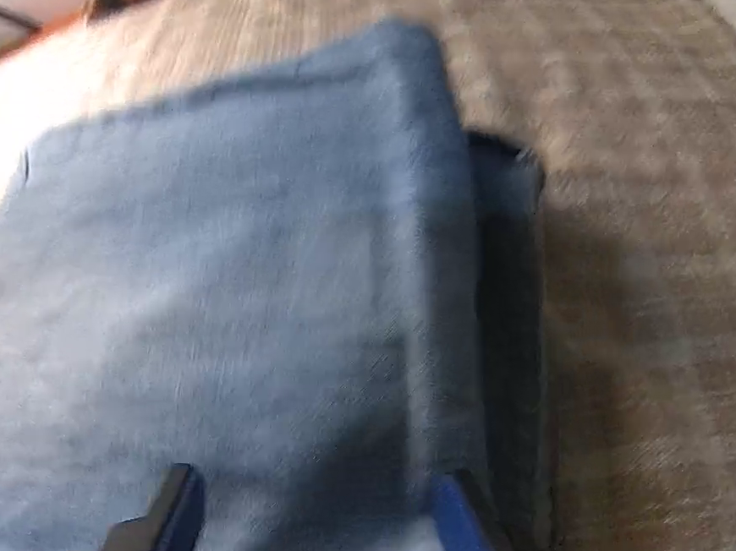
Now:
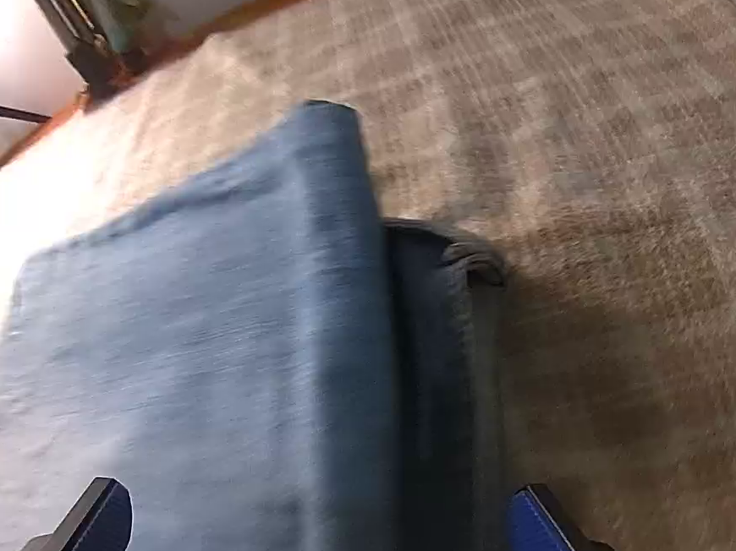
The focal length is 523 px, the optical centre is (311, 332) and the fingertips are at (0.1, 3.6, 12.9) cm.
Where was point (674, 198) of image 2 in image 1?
[677, 167]
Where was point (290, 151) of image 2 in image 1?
[383, 49]
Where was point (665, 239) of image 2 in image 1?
[669, 196]
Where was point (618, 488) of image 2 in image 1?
[642, 376]
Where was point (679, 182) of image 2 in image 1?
[681, 156]
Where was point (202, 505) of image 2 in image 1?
[280, 346]
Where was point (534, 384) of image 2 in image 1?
[565, 286]
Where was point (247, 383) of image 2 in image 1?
[332, 238]
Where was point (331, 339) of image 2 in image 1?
[432, 202]
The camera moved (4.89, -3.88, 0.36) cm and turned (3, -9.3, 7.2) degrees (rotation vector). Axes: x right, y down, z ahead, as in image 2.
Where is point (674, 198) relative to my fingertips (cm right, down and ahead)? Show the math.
Match in image 1: (677, 167)
Lens distortion: too large to triangulate
Depth ≈ 16.6 cm
Right of the camera ≈ 14.5 cm
Down from the camera ≈ -5.4 cm
From the fingertips = (right, down, depth) - fingertips = (14.5, -5.4, 16.6) - (0.1, 3.6, 12.9) = (14.4, -9.0, 3.7) cm
Between the fingers? no
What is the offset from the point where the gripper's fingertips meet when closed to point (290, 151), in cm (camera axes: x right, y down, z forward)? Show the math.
Match in image 1: (383, 49)
Lens distortion: large, but it mostly cancels out here
Corrected for the turn = (383, 49) rotated by (-3, 9.3, -7.2) degrees = (434, 63)
Disparity in x = 434 - 290 = 144 px
Pixels from centre = 434 - 311 = 123 px
Depth = (focal length · move right - pixels from centre · move ahead) / disparity = (523 · 4.89 - 123 · 0.36) / 144 = (2557.47 - 44.28) / 144 = 2513.19 / 144 = 17.5 cm
Right of the camera ≈ -0.7 cm
Down from the camera ≈ -6.3 cm
From the fingertips = (right, down, depth) - fingertips = (-0.7, -6.3, 17.5) - (0.1, 3.6, 12.9) = (-0.8, -9.9, 4.6) cm
Between the fingers? no
